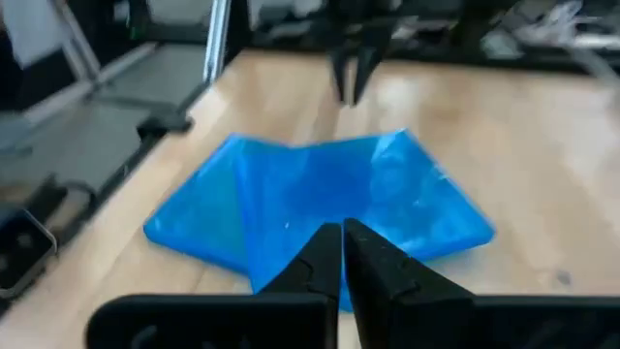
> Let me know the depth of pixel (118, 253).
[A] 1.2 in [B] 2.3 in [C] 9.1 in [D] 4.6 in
C
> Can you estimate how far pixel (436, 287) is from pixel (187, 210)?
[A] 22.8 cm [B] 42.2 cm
A
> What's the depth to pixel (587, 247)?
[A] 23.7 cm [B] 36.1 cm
A
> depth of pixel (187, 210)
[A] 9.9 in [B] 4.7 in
A
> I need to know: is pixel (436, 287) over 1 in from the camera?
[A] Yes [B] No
A
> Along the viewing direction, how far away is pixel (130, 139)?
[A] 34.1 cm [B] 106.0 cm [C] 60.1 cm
A
